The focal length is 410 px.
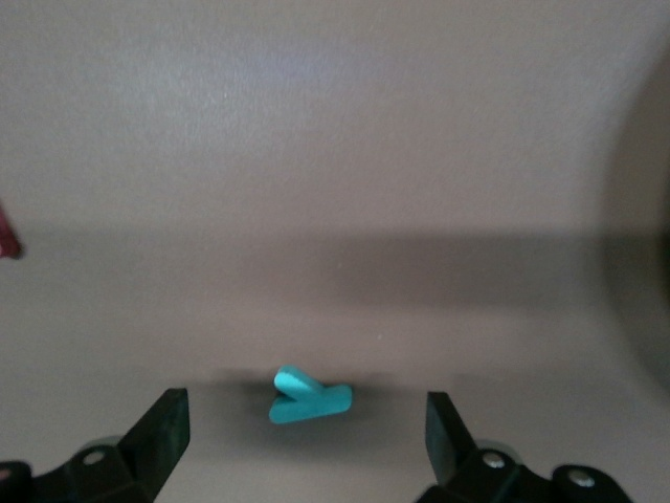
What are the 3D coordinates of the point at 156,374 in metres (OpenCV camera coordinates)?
(-0.079, 0.053, 0.176)

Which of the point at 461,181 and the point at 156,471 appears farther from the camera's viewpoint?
the point at 461,181

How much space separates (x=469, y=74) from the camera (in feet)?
0.482

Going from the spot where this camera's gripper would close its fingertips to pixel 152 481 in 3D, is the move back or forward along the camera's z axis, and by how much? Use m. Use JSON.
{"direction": "back", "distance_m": 0.044}

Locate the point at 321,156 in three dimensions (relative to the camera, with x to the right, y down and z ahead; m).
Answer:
(-0.006, -0.037, 0.155)

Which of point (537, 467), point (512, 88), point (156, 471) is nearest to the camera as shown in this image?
point (156, 471)

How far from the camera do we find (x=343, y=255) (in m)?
0.161

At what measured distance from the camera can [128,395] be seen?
7.04 inches

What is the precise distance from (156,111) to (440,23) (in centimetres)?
11.1

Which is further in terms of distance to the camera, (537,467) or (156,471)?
(537,467)

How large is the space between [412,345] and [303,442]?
0.216 feet

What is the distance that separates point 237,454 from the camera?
0.181 m

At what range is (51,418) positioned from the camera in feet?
0.601

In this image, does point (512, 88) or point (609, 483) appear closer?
point (609, 483)

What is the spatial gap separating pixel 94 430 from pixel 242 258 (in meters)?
0.108

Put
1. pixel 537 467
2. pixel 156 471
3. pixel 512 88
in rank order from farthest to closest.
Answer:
pixel 537 467, pixel 512 88, pixel 156 471

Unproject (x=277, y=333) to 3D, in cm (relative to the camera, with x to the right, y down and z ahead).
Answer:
(-2.5, 3.4, 16.9)

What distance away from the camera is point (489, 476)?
9.8cm

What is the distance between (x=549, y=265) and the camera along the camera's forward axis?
15.7cm

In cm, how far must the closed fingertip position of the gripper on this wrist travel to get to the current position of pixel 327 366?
1.5

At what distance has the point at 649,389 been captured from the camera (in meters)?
0.163

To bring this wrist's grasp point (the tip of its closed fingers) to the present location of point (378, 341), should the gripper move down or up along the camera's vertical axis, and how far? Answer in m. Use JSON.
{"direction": "up", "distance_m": 0.024}

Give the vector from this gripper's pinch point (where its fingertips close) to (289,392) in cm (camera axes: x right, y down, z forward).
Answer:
(-0.9, -0.2, 0.3)

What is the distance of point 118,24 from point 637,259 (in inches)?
8.50

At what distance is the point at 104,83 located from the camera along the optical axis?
155 millimetres

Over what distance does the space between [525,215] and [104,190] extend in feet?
0.546

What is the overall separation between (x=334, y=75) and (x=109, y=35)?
0.285ft
